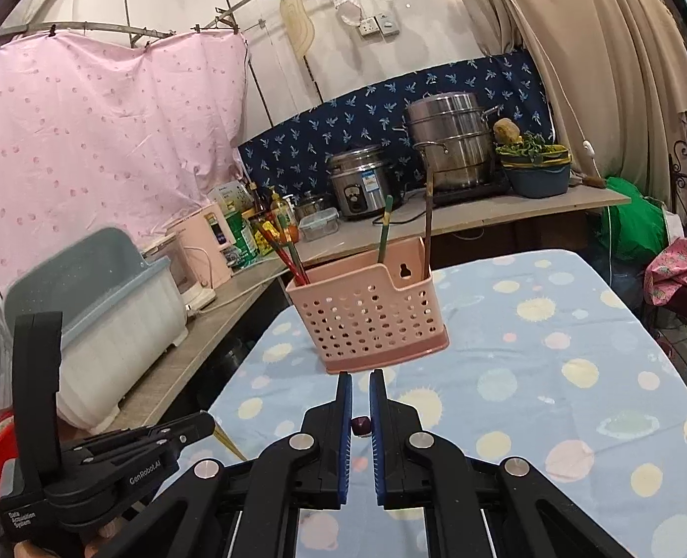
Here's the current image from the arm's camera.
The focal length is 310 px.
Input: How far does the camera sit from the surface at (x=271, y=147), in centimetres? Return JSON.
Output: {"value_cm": 138.0}
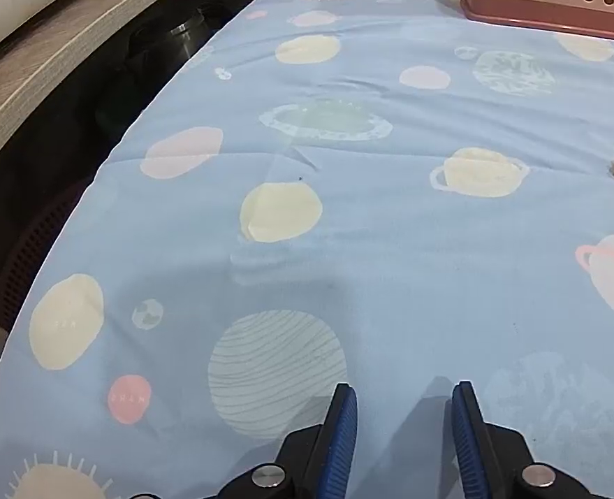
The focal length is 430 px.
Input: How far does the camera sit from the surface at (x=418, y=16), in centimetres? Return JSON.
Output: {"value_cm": 29.8}
